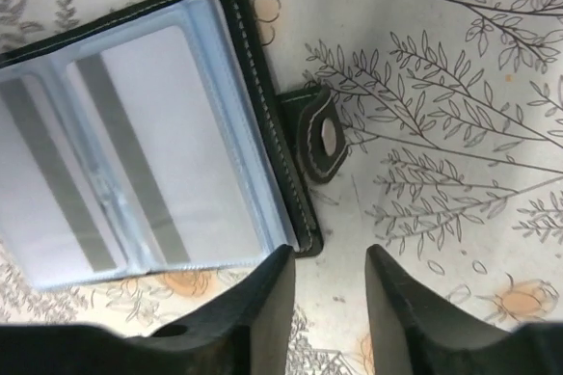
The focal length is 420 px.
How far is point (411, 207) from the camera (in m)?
0.149
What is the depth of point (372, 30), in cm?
12.9
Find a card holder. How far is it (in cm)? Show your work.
Location: (110, 130)
Opposite edges: (75, 30), (157, 271)
Size in the image = sqrt((157 - 75)^2 + (271 - 30)^2) = 255 px
Physical size: about 9.9 cm
Distance = focal length * physical size / size in the image = 420 * 9.9 / 255 = 16.3 cm
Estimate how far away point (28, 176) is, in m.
0.176
